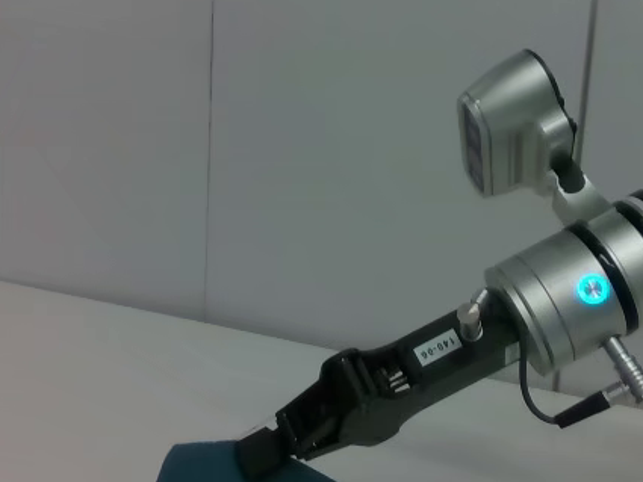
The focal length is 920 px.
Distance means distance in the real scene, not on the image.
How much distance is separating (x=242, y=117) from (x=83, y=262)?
0.906 ft

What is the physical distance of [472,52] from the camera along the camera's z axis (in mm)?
854

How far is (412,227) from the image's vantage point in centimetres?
90.7

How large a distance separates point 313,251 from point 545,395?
27.4 centimetres

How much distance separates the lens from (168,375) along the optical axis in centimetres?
83.0

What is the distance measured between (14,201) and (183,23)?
317mm

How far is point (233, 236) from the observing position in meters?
0.996

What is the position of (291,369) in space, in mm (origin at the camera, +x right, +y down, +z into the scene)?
(-28, 121, 865)

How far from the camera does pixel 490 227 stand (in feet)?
2.865

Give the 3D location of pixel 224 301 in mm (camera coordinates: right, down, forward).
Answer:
(-106, 67, 1013)

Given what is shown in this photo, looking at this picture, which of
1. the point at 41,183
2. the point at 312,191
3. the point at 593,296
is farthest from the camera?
the point at 41,183

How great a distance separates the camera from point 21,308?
3.356 ft

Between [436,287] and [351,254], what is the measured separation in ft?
0.309

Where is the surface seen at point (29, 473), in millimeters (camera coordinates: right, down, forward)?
(-195, 156, 623)

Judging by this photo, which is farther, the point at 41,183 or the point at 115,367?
the point at 41,183

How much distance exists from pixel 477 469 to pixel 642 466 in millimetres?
127

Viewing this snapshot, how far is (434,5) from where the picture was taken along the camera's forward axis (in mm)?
861

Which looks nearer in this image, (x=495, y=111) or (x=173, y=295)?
(x=495, y=111)

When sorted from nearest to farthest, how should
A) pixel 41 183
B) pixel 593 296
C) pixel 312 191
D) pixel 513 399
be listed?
pixel 593 296, pixel 513 399, pixel 312 191, pixel 41 183

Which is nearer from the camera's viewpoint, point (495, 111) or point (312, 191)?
point (495, 111)

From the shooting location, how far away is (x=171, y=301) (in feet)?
3.417

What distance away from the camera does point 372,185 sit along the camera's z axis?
3.010ft

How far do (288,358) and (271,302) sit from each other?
0.333 feet
